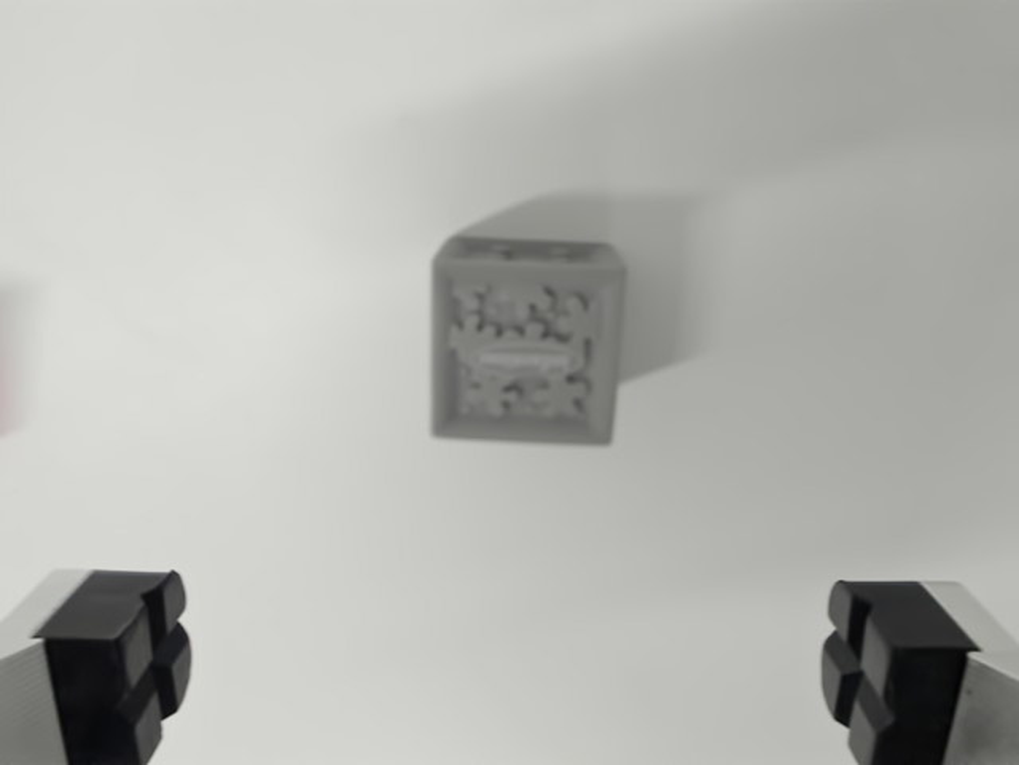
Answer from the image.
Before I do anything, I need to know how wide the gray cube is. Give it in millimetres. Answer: 53
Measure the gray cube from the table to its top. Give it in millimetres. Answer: 51
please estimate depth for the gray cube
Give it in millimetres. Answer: 233
